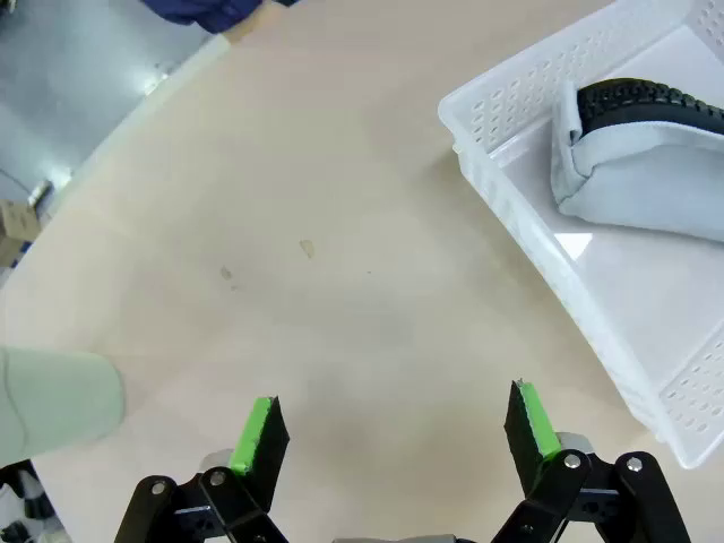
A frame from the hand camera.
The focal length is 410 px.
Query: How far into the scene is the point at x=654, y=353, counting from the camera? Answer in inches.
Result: ~8.3 inches
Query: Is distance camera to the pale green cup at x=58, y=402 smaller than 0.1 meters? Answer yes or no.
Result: no
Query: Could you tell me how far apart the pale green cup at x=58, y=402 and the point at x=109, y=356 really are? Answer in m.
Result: ~0.080 meters
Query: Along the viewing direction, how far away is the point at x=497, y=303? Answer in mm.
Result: ~234 millimeters
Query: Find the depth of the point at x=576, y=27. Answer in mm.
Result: ~171 millimeters
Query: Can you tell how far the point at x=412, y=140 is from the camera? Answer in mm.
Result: ~257 millimeters
